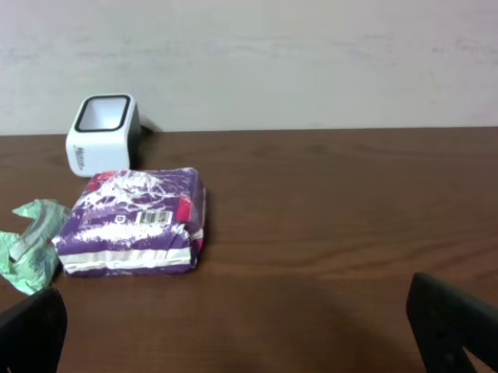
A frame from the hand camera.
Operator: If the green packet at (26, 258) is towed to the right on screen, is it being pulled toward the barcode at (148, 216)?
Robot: yes
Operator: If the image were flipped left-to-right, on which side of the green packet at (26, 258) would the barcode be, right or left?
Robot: left
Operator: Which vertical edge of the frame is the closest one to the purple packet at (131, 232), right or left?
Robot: left
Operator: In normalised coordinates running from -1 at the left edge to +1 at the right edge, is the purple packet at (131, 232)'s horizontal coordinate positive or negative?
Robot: negative
